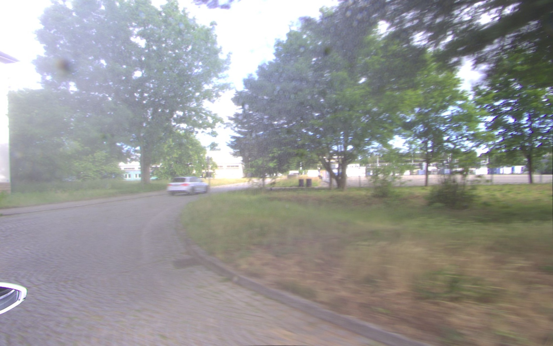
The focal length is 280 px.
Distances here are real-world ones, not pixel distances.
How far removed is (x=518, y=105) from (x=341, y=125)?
12.3m

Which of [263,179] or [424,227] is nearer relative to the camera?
[424,227]

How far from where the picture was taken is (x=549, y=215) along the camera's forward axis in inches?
260

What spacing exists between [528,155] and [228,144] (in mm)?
21390

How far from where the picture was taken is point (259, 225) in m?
7.05

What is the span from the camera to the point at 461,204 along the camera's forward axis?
28.8 feet

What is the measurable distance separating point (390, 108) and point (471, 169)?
12.4 feet

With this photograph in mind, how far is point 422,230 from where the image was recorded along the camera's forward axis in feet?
18.0

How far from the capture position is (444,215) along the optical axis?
24.9 ft

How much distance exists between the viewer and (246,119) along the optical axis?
20.2 m

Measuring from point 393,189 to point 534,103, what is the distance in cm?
1343

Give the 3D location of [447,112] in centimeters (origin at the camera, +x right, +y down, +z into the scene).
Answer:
(1361, -503, 2260)

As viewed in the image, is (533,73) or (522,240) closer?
(533,73)

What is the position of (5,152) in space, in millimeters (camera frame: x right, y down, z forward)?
(-24736, -2290, 25816)

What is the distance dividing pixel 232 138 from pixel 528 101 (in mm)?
19758

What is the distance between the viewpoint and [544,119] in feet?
60.7

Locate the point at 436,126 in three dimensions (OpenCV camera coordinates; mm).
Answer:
(11115, -3447, 19653)

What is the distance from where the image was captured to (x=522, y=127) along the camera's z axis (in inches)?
731

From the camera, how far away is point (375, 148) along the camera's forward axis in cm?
1952

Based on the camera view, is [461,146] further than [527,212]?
Yes

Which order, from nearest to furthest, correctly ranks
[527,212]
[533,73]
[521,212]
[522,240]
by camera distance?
[533,73]
[522,240]
[527,212]
[521,212]

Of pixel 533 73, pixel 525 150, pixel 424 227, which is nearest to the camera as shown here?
pixel 533 73

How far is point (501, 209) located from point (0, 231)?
47.5 ft
